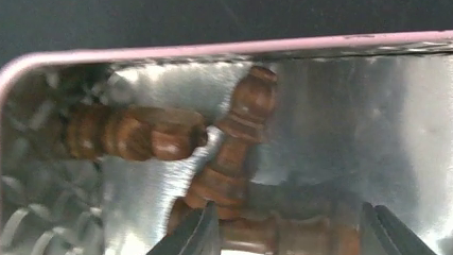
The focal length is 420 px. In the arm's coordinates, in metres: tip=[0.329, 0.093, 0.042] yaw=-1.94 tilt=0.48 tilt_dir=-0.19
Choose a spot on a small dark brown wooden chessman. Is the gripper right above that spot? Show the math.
Small dark brown wooden chessman: pixel (138, 134)
Spot straight below the gripper: (297, 197)
Gap right in the picture ~ -0.042 m
Gap up in the picture ~ 0.020 m
Picture right, in the arm's axes = (cos(yaw), sin(yaw)) = (cos(-1.94), sin(-1.94)) = (-0.361, -0.933)
Picture up, in the arm's axes = (-sin(yaw), cos(yaw)) = (0.933, -0.361)
Move = gap right * picture right + gap up * picture up = -0.042 * (-0.361, -0.933) + 0.020 * (0.933, -0.361) = (0.034, 0.032) m
Goal = tip + move = (0.329, 0.093) + (0.034, 0.032) = (0.363, 0.125) m
Length of the move = sqrt(0.034**2 + 0.032**2) = 0.047 m
Lined up (within 0.02 m)? 0.047 >= 0.02, so no
